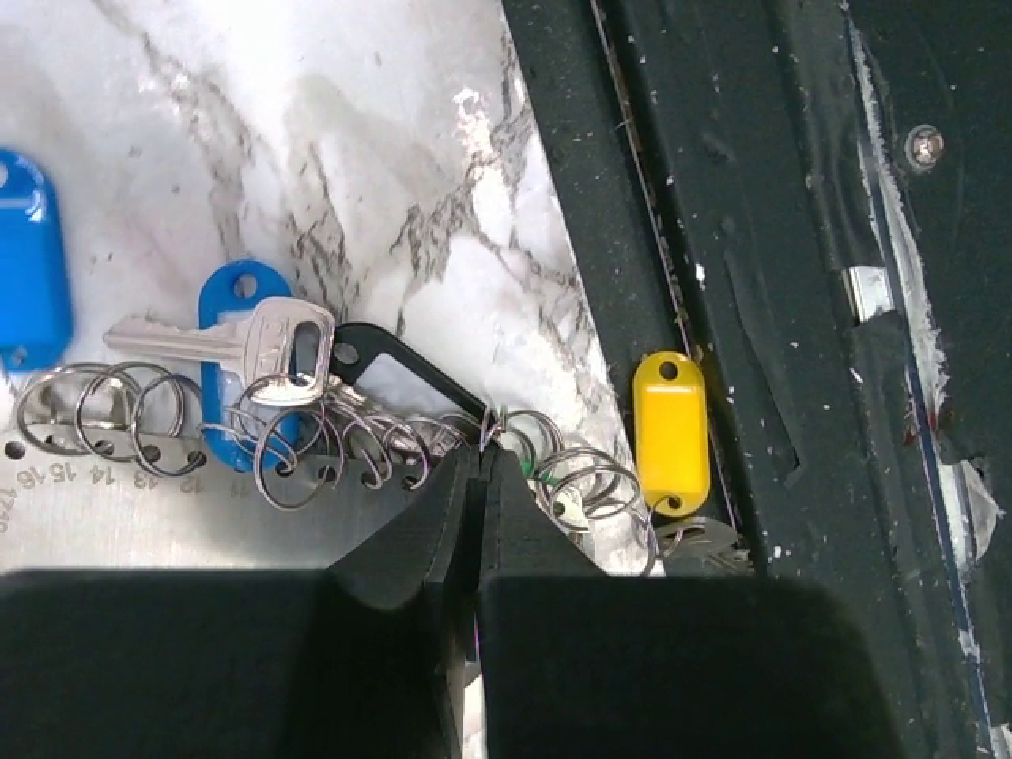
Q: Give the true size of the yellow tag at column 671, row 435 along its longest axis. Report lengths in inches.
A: I'd say 2 in.
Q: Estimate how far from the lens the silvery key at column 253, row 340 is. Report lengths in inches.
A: 5 in from the camera.
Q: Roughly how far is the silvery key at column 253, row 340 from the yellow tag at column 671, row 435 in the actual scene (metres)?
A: Looks like 0.11 m.
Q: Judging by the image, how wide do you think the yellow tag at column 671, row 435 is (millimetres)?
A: Best guess: 22 mm.
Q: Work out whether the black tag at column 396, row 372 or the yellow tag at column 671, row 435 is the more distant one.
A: Farther: the yellow tag
